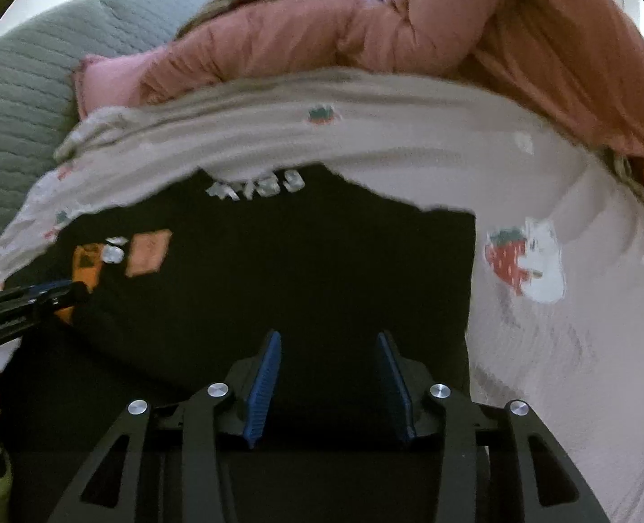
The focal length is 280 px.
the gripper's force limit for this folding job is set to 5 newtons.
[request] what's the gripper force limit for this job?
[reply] it's set to 5 newtons.
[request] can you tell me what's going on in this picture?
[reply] a black piece of clothing is spread out on a pale sheet with strawberry prints, with a pinkish blanket behind it and dark gripper jaws in the foreground.
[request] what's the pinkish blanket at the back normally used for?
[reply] it's normally used to keep someone warm in bed.
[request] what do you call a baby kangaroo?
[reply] a baby kangaroo is called a joey.
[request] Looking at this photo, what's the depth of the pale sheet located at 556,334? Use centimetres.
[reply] 13.8 centimeters
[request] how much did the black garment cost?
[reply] i can't tell its price from a photo.
